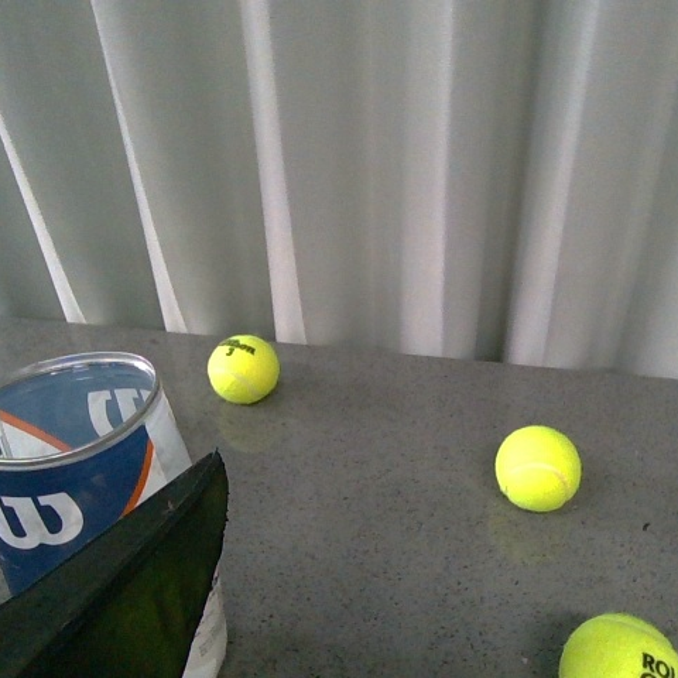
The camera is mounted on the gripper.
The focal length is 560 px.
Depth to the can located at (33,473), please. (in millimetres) 197 millimetres
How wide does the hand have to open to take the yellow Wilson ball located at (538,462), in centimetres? 6.5 centimetres
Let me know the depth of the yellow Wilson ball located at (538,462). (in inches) 16.6 inches
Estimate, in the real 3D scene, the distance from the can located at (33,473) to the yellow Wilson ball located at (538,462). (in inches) 12.8 inches
